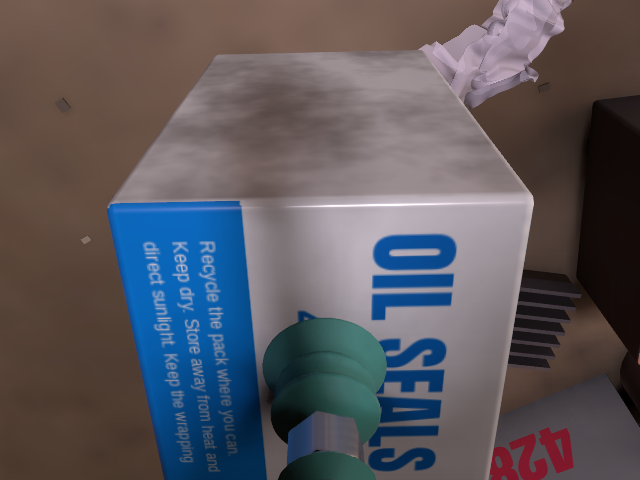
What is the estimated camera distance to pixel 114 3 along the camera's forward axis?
0.352m

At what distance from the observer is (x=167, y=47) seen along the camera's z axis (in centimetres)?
36.4

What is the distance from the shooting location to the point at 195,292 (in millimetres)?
112

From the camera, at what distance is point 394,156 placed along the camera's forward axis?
0.120 metres

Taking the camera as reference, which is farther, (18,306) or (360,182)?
(18,306)

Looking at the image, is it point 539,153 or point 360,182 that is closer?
point 360,182

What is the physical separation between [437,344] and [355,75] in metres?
0.094

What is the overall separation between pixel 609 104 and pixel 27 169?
377 millimetres

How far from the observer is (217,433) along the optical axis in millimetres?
129

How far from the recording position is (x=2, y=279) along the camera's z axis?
17.46 inches

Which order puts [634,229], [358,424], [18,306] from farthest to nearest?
[18,306] → [634,229] → [358,424]

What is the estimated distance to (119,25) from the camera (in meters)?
0.358

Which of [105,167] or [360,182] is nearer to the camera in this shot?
[360,182]

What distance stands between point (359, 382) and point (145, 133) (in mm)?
324

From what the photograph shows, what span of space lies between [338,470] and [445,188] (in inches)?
1.98

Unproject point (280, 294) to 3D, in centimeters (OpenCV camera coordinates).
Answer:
(-0.7, 1.0, 11.2)

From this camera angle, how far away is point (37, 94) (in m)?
0.378

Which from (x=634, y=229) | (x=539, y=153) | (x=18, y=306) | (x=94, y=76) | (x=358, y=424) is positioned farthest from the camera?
(x=18, y=306)

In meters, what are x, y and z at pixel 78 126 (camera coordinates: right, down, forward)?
(-0.156, -0.073, 0.388)

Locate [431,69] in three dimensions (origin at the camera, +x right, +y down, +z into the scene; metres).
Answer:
(0.034, -0.052, 0.184)

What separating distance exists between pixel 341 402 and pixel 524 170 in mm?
337

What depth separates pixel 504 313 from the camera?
114 mm

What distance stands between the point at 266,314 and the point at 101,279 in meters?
0.363
